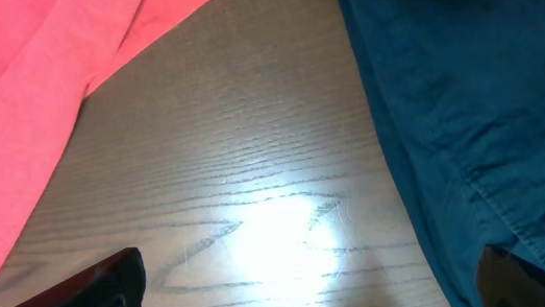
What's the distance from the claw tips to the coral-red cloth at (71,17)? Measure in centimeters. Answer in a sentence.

From the end effector fingertips to the coral-red cloth at (71,17) it is 27.1 cm.

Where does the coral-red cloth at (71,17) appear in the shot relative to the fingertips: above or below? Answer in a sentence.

In the shot, the coral-red cloth at (71,17) is above the fingertips.

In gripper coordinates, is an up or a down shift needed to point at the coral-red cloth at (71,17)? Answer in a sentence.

In the tool frame, pointing straight at the coral-red cloth at (71,17) requires the gripper to move up.

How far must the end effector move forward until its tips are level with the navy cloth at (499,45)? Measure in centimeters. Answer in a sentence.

The gripper's remaining advance to be level with the navy cloth at (499,45) is 16.4 cm.

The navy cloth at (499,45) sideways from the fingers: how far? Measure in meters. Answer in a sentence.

The arm's lateral step to align the jaws with the navy cloth at (499,45) is 0.128 m to the right.

